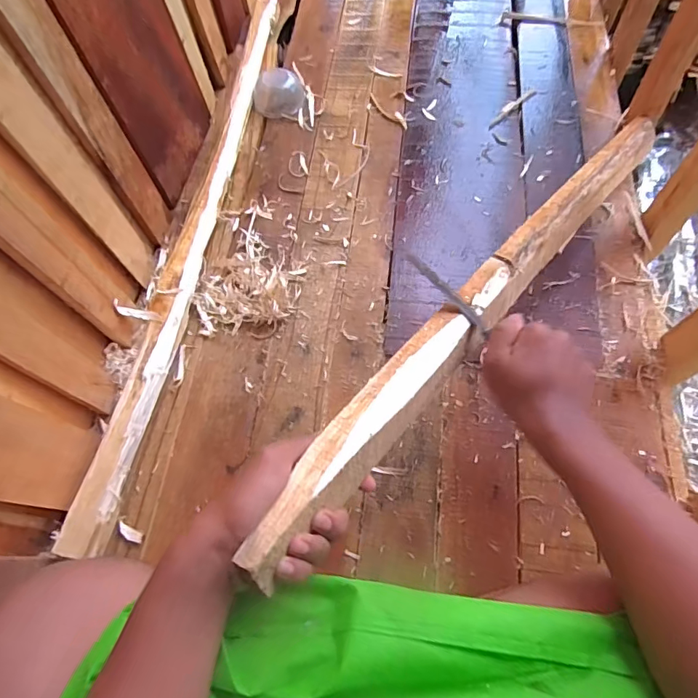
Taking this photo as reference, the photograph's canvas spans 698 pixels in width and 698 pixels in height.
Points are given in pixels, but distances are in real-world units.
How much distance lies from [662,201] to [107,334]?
2.475 ft

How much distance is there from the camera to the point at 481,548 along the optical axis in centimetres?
51.0

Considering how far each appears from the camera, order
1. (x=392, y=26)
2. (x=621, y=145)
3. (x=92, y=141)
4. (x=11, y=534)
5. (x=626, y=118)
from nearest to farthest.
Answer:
(x=11, y=534)
(x=92, y=141)
(x=621, y=145)
(x=626, y=118)
(x=392, y=26)

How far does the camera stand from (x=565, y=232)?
55.3cm

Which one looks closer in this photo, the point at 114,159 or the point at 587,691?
the point at 587,691

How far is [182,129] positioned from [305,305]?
367mm

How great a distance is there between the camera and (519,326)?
1.359 feet

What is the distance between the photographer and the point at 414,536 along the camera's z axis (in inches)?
20.39

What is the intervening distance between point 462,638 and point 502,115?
0.77 metres

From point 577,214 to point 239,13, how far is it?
0.79 meters

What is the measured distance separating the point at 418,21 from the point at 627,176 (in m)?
0.53

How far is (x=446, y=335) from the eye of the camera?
0.42 meters

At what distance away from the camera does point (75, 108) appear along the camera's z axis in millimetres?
514

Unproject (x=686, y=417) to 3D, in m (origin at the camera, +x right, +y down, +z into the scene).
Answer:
(0.752, 0.153, 1.025)

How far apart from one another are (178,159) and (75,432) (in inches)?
17.93

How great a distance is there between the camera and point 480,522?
0.52m

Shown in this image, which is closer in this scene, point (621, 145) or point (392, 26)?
point (621, 145)

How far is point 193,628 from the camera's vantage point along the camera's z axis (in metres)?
0.28

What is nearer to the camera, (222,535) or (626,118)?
(222,535)

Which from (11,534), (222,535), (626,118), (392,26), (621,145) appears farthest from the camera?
(392,26)

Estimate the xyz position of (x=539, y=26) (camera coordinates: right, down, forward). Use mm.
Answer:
(363, -615, 876)

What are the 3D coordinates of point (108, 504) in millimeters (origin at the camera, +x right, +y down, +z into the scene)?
(-263, 170, 503)

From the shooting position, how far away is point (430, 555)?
0.51 meters
